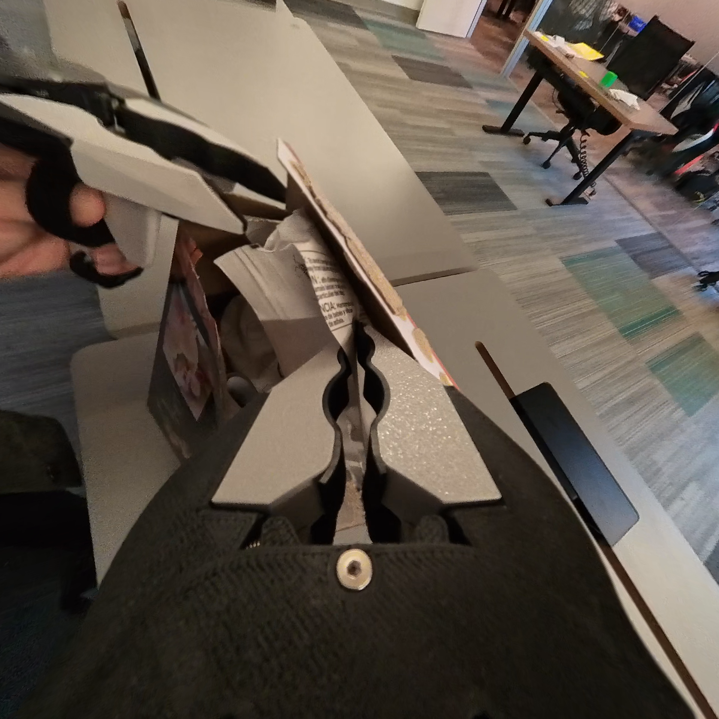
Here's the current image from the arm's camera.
the point at (95,137) depth (meters) ... 0.120
distance the grey counter near (241,78) to the point at (714,543) (meters) ... 2.736
the point at (689,88) distance from viewpoint (meters) ... 2.925
farthest of the grey counter near (241,78) and the point at (547,6) ... point at (547,6)
the point at (578,494) distance to camera (meters) ... 0.482
the point at (714,543) observed depth (meters) ... 1.481
sensor-to-point at (367,26) distance (meters) ... 3.317
the point at (154,419) range from camera (meters) ... 0.354
